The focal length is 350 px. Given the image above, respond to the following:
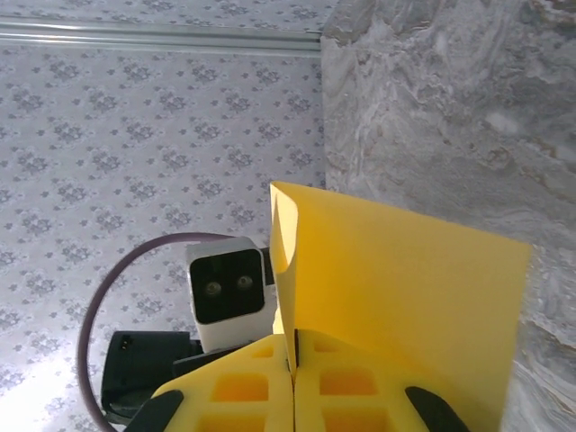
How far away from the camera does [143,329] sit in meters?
0.66

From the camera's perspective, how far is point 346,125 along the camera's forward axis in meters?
0.56

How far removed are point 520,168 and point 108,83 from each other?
2.239ft

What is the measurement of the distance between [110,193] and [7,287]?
0.23 m

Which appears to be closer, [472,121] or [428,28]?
[472,121]

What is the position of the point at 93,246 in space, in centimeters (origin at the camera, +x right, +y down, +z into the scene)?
(-36.2, 5.5, 64.4)

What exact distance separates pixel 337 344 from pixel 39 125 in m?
0.75

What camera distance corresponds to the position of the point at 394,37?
0.40m

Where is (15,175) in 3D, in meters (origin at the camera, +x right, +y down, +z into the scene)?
(-0.488, -0.074, 0.620)

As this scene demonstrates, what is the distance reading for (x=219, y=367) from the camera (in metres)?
0.07

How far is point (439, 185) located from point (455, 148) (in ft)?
0.13

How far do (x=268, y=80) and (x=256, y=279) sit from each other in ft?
1.94

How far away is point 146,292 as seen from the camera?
66.4 cm

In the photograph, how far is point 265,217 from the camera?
0.71 metres

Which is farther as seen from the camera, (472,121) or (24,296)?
(24,296)

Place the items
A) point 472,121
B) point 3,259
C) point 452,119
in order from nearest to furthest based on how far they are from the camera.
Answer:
point 472,121
point 452,119
point 3,259

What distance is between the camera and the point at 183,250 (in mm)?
678

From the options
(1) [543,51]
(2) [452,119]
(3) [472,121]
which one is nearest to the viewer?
(1) [543,51]

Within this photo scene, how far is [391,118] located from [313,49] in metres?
0.38

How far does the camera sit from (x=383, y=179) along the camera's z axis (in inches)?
17.64

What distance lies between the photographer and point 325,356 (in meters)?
0.07

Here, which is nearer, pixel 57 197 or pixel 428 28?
pixel 428 28

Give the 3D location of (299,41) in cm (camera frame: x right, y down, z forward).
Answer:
(2.1, -35.6, 71.3)
